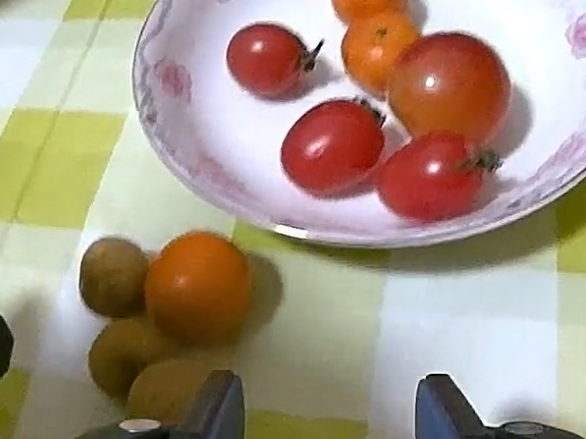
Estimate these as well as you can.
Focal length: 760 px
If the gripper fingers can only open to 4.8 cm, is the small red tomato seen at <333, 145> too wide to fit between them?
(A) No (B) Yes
(A)

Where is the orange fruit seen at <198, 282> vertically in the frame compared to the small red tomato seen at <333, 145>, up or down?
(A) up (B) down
(B)

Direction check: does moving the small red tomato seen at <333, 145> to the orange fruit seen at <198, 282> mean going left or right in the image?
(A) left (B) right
(A)

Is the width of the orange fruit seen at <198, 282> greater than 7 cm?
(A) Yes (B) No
(B)

